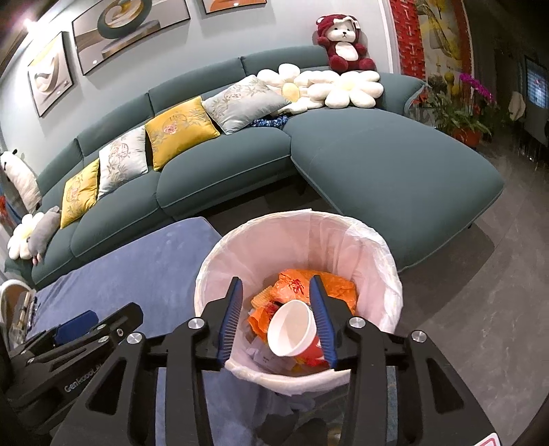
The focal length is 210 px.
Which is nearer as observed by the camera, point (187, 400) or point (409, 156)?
point (187, 400)

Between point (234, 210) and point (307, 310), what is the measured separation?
3.528 ft

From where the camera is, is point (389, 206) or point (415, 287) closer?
point (389, 206)

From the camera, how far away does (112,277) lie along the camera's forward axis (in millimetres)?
437

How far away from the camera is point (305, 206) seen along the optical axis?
115.9 centimetres

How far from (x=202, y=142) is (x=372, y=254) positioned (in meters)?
1.116

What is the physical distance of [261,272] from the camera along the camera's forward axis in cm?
36.9

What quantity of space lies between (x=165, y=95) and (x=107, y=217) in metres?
0.928

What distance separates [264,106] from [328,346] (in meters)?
1.243

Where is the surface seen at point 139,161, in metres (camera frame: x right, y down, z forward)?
(-0.822, -0.413, 1.040)

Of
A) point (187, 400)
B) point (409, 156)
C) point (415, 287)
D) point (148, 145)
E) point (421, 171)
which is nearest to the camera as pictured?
point (187, 400)

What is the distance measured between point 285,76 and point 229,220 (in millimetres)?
1064

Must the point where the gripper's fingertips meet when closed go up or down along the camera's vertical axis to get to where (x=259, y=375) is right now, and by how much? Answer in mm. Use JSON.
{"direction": "down", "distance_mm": 97}

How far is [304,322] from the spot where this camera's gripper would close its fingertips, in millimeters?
134

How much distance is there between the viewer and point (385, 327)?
0.567 feet

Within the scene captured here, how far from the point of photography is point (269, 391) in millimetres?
288

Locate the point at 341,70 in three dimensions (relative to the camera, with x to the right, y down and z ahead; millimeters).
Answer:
(506, -1244, 1250)

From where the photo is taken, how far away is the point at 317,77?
45.39 inches

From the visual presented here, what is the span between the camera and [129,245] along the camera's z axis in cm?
51.8

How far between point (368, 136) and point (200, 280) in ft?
2.674

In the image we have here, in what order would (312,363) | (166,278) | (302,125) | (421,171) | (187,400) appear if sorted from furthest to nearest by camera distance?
(302,125)
(421,171)
(166,278)
(312,363)
(187,400)

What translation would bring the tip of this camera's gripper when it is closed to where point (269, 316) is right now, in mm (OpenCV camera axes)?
(-11, 90, 169)

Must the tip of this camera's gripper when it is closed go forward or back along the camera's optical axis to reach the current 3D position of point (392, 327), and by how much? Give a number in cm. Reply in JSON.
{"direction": "forward", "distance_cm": 4.2}

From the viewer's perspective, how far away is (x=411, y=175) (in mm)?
545

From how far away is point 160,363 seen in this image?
0.204 feet

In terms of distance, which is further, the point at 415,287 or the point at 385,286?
the point at 415,287

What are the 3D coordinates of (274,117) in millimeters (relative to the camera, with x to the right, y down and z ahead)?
(-8, -666, 1131)
